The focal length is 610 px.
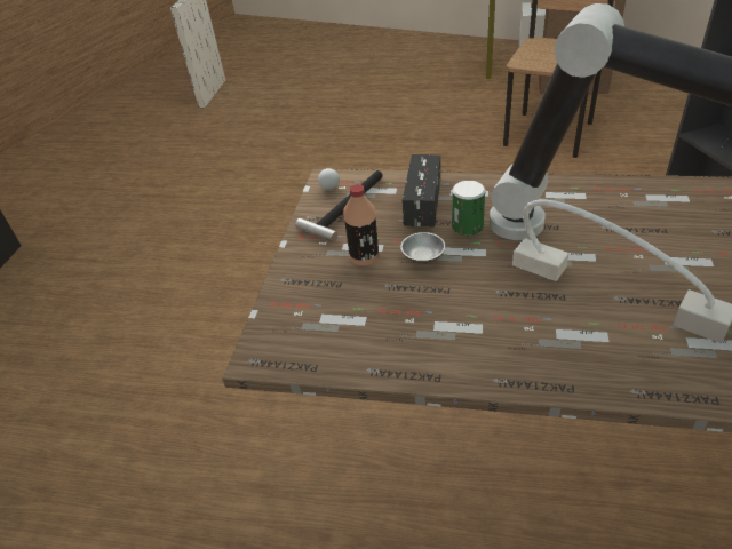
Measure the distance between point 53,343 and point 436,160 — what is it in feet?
6.18

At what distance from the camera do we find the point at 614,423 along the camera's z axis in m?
2.06

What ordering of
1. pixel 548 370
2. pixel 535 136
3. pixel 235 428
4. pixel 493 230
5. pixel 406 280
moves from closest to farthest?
pixel 548 370 → pixel 535 136 → pixel 406 280 → pixel 493 230 → pixel 235 428

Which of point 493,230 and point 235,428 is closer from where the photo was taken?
point 493,230

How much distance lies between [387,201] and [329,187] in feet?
0.52

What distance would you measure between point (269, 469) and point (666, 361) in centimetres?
135.2

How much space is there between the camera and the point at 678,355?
3.698ft

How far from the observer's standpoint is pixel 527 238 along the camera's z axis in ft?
4.60

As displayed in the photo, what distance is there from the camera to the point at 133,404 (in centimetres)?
228.8

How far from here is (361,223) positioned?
1313 millimetres

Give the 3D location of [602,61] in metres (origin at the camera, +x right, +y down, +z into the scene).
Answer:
(0.412, -0.372, 1.072)

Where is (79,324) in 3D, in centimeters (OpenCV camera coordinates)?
(-122.9, 21.3, 263.9)

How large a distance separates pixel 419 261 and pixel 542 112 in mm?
395

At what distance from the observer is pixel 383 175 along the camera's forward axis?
166.2cm

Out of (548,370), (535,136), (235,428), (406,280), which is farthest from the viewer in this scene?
(235,428)

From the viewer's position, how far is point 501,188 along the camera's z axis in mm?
1347

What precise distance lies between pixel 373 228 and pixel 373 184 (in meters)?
0.31

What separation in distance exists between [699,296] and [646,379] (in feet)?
0.68

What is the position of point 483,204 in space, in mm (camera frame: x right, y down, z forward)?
(266, -159, 1393)

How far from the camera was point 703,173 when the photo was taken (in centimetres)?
251.2

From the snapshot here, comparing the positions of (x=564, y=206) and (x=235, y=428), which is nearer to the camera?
(x=564, y=206)

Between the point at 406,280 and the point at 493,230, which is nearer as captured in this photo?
the point at 406,280

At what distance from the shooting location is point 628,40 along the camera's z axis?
1.06 metres
